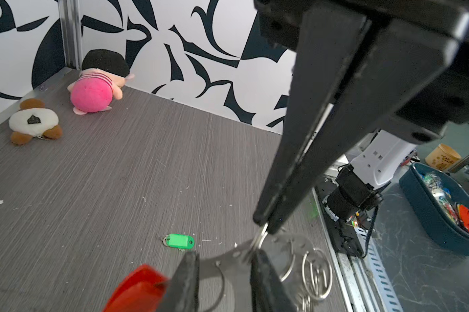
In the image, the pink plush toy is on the left.
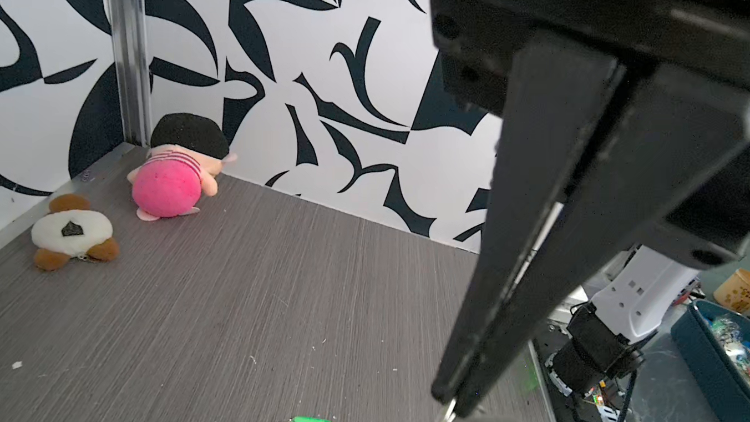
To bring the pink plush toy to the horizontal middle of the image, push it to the right.
